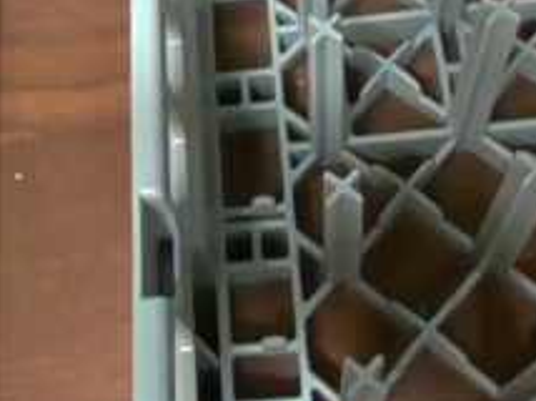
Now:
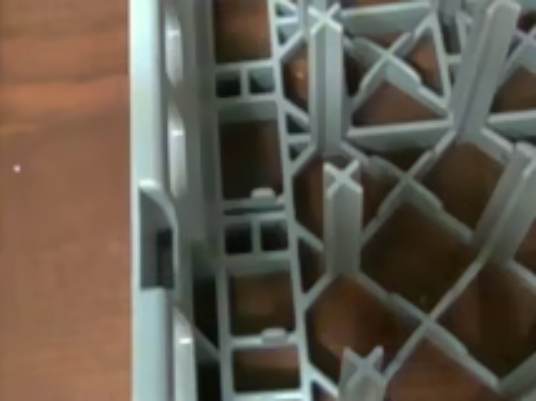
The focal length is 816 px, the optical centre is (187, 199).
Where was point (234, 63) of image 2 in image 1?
[234, 72]
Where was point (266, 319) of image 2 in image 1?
[267, 327]
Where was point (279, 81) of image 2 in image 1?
[279, 89]
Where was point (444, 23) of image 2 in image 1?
[444, 32]
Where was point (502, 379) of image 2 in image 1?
[501, 387]
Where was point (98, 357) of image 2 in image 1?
[99, 364]
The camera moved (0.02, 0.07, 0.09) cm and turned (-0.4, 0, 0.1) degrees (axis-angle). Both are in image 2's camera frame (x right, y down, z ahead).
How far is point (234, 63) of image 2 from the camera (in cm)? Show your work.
Same point in image 1: (234, 72)
Lens distortion: small
Without the rotation = (234, 72) rotated by (0.4, 0, -0.1) degrees = (234, 66)
Shift in y = 66 - 63 = 3 px, too small to triangulate
Depth ~ 33.5 cm
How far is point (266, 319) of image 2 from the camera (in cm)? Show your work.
Same point in image 1: (267, 327)
Lens distortion: small
Without the rotation = (267, 327) rotated by (0.4, 0, -0.1) degrees = (267, 321)
Shift in y = 321 - 319 = 2 px, too small to triangulate
Depth ~ 30.2 cm
